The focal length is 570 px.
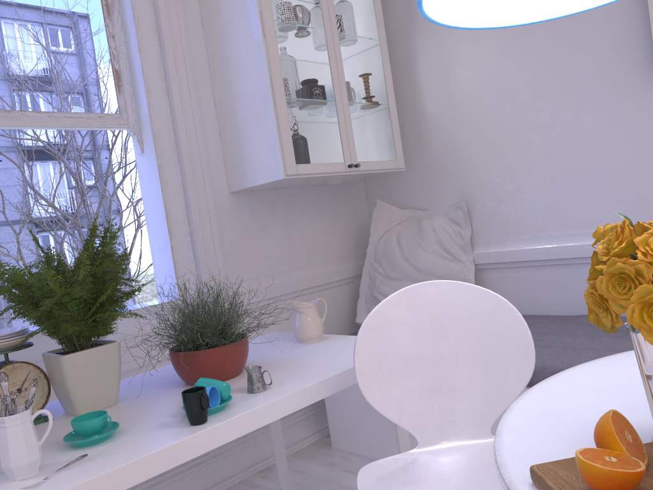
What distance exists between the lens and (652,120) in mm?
2182

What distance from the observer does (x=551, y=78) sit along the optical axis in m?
2.43

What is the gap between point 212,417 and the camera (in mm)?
1326

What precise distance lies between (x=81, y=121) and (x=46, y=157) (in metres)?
3.39

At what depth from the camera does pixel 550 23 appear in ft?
7.88

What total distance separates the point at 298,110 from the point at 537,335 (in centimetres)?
131

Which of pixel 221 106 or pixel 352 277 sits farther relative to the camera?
pixel 352 277

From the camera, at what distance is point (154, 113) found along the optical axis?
2.38 meters

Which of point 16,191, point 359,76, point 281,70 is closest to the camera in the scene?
point 281,70

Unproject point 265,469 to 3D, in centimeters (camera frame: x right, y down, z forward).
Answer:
(-27, 99, 249)

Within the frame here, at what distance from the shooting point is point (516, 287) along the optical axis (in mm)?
2670

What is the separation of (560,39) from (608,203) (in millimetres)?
718

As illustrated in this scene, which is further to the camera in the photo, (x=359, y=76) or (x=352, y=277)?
(x=352, y=277)

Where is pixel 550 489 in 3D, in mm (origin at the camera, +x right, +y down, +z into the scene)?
(287, 313, 725)

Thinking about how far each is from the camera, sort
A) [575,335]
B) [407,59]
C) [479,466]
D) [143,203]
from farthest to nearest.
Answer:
[407,59] → [143,203] → [575,335] → [479,466]

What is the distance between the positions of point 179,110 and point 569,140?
5.49 feet

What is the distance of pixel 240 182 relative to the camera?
2.51m

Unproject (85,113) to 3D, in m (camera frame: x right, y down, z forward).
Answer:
(-0.97, -0.53, 2.28)

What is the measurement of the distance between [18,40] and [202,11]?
78 centimetres

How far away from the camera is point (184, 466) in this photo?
7.56 ft

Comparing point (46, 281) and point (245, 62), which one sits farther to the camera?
point (245, 62)

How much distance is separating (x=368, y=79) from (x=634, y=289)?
2138mm

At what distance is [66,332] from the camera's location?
4.88 ft
